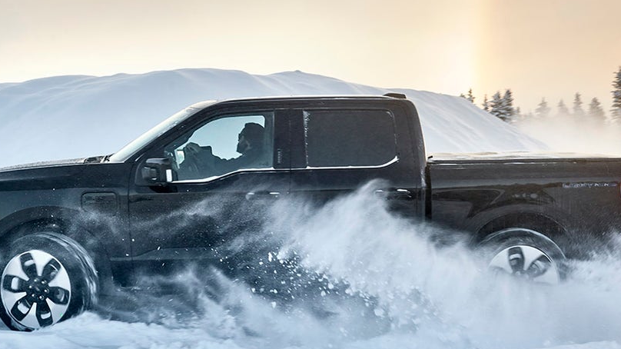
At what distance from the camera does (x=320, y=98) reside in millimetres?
5232

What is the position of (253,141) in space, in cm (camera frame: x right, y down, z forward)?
(-43, -25, 515)

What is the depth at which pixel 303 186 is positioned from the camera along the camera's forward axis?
16.4 ft

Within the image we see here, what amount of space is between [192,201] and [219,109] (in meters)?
0.73

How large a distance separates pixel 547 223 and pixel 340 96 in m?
1.85

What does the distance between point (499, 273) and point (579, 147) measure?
80504 mm

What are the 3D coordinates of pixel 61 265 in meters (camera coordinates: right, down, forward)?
(-1.80, 0.66, 4.90)

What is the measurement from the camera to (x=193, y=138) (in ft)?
16.9

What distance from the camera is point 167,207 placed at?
499 cm

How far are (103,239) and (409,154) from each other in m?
2.37

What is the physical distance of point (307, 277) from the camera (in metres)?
4.93

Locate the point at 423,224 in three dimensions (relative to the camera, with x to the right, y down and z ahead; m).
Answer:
(0.84, 0.37, 5.05)

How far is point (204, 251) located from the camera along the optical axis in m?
4.94

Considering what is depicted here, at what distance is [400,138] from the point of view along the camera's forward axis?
5.19 metres

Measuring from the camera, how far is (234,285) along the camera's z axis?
16.3 ft

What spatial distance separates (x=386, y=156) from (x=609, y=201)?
1.68 meters

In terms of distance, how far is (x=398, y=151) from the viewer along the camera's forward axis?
516 centimetres

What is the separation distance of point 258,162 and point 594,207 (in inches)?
99.3
